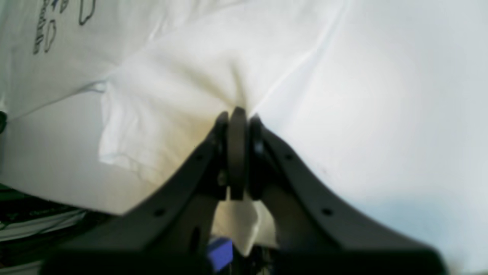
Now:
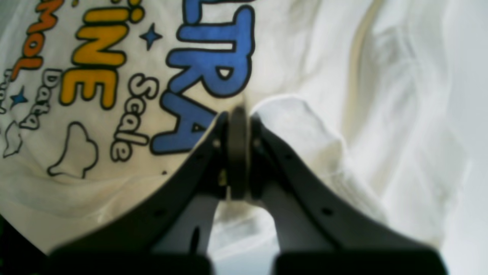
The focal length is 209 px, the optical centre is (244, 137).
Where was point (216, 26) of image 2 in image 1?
out of view
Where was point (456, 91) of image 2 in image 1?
out of view
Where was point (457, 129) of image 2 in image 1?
out of view
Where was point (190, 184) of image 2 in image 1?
on the gripper
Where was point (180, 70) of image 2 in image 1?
out of view
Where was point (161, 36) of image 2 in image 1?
out of view
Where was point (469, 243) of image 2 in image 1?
out of view
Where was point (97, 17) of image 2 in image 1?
out of view
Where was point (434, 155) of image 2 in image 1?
out of view
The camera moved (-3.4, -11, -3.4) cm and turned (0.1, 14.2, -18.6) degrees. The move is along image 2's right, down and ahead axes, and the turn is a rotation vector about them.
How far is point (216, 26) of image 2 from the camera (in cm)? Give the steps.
Match in image 1: out of view, so can't triangulate
Depth by eye: about 18.0 cm
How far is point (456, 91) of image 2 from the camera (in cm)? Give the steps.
Match in image 1: out of view, so can't triangulate
Depth by eye: about 13.2 cm
